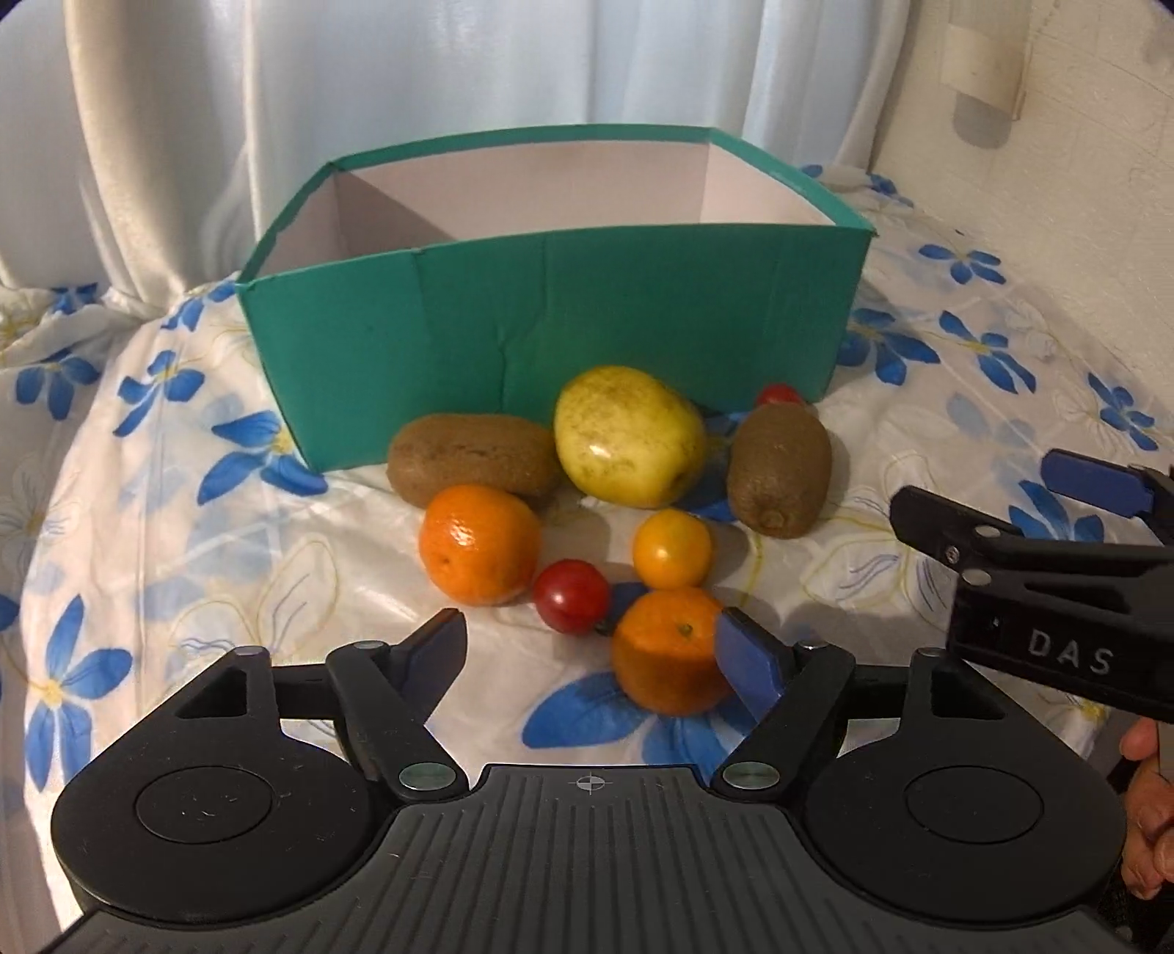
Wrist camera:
In which direction, right or left, would the kiwi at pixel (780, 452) travel across the frame if it were taken away from the middle?
right
Reading the image from its top edge downward, does the yellow pear come before the red cherry tomato at pixel (572, 594)?
yes
Should the robot plan a narrower path for the yellow pear than for the red cherry tomato at pixel (572, 594)?
no
If the kiwi were knocked directly away from the red cherry tomato at pixel (572, 594), would it slide toward the right or left edge of the picture?
right
Would the red cherry tomato at pixel (572, 594) slide through a gap that the yellow pear only barely fits through?
yes
